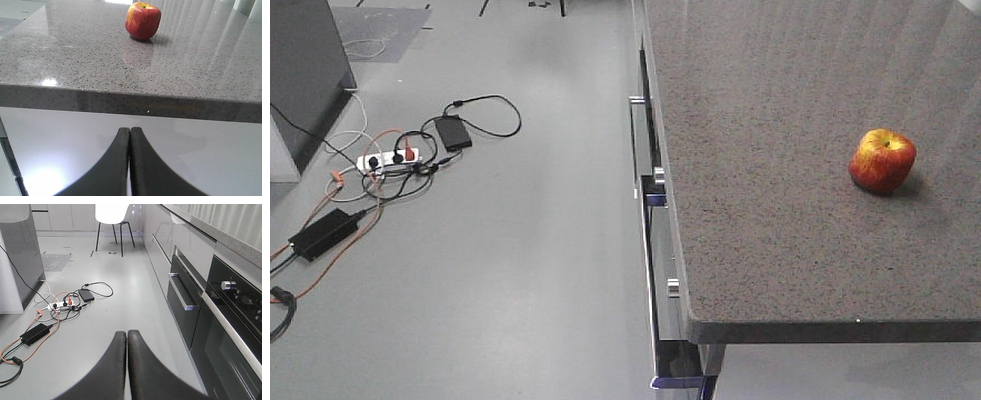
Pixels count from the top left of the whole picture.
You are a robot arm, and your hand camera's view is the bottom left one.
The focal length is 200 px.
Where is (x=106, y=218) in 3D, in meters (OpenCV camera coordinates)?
(-0.271, -1.054, 2.841)

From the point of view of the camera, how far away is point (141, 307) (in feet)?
5.886

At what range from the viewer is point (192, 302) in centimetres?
112.1

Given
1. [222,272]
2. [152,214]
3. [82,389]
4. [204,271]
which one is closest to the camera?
[82,389]

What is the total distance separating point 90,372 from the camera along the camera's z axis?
0.074 m

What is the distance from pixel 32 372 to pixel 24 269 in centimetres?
92.4

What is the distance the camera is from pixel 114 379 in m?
0.069

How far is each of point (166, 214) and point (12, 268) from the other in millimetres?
1281

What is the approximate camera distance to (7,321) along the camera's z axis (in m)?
1.593

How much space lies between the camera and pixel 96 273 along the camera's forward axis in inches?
94.26

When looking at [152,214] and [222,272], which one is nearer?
[222,272]

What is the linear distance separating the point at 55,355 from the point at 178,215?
120.4 centimetres

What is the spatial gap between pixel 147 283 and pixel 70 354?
1.189m

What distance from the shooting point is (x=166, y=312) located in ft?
5.669

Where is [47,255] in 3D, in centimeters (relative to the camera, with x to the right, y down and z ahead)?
(-111.8, -54.4, 290.6)

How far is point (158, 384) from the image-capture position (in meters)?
0.066

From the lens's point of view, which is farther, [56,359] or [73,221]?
[73,221]

